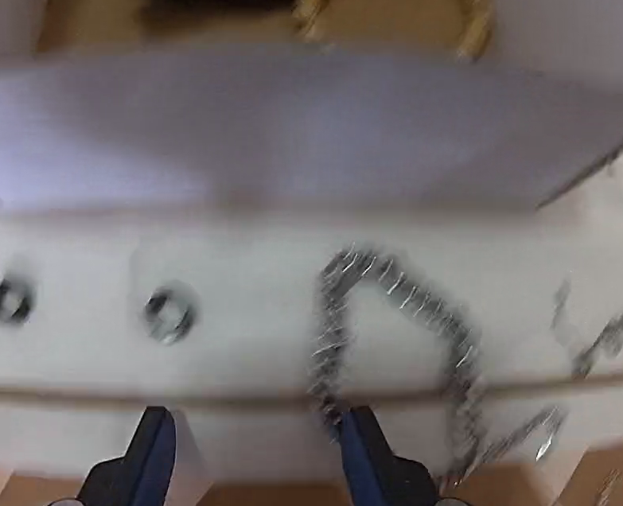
Query: From the camera, how far is the white cardboard box at x=277, y=133?
Result: 9.9 cm
Query: What's the depth to the spot at x=188, y=251?
Result: 13.5 cm
Query: Is the spot at x=543, y=105 or the spot at x=572, y=176 the nearer one?
Result: the spot at x=543, y=105
